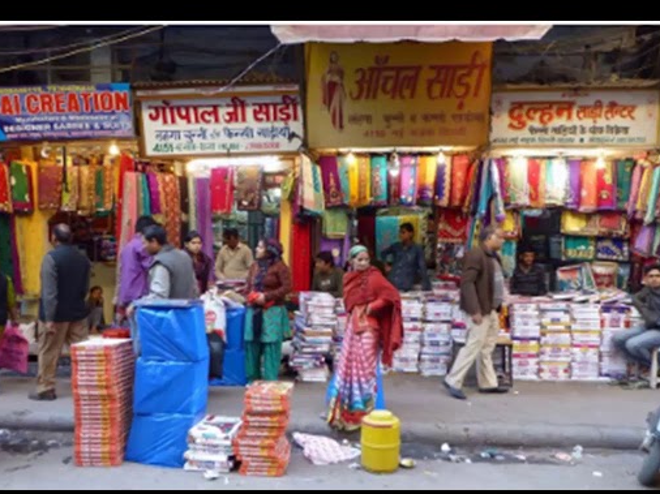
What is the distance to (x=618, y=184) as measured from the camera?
927 centimetres

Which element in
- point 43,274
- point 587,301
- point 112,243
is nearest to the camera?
point 43,274

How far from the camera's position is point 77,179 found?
31.8ft

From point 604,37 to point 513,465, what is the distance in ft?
20.7

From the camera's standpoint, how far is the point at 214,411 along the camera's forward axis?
7.22 metres

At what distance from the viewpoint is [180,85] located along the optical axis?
9.38 m

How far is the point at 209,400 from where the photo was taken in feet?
25.0

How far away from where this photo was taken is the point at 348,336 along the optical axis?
6.60m

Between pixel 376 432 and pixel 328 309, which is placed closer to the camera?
pixel 376 432

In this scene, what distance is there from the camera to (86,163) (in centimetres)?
1005

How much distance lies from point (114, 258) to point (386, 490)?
6437mm

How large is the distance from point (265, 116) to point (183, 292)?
11.7ft

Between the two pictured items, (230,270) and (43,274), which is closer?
(43,274)

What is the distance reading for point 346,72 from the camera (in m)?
9.17

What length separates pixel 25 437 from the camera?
677 cm

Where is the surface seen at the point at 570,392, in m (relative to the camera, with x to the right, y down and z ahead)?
(2.80, 1.70, 8.08)

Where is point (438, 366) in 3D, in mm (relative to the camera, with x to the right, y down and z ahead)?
(1403, 1546, 8943)

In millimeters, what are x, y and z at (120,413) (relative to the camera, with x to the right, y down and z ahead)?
(-1759, 1403, 5827)

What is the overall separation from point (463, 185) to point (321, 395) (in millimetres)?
3541

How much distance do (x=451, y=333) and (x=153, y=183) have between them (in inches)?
176

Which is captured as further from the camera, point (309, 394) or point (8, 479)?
point (309, 394)

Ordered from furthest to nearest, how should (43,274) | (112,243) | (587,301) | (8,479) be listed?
1. (112,243)
2. (587,301)
3. (43,274)
4. (8,479)

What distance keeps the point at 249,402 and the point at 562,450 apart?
9.86 feet
